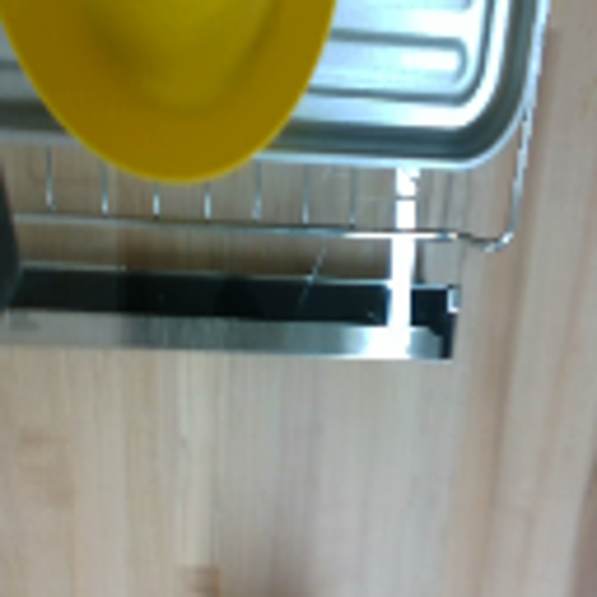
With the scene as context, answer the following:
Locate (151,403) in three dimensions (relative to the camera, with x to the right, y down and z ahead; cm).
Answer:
(-9.4, 5.1, 36.8)

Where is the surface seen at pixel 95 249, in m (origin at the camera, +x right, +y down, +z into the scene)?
(-0.116, -0.020, 0.330)

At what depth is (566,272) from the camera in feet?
1.264

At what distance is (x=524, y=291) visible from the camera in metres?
0.386

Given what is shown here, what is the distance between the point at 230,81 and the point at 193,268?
0.416ft

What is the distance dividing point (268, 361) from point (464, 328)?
0.433 ft

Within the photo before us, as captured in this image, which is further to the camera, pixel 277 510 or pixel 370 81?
pixel 277 510

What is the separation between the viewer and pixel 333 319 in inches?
13.84

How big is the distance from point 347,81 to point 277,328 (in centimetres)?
12.9

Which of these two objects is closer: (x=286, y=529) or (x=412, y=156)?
(x=412, y=156)

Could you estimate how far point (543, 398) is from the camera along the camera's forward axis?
404mm

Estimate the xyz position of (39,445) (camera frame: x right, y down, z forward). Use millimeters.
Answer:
(-162, 70, 363)

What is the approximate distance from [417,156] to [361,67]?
3.8 cm

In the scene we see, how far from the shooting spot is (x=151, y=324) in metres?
0.321

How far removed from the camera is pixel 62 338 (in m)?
0.308

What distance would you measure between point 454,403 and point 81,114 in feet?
0.943

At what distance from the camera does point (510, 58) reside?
24.8cm

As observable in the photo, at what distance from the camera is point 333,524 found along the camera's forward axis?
41.1 cm

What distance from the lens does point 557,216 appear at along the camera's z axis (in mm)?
376

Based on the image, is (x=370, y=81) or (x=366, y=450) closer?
(x=370, y=81)

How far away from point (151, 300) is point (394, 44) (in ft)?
0.554
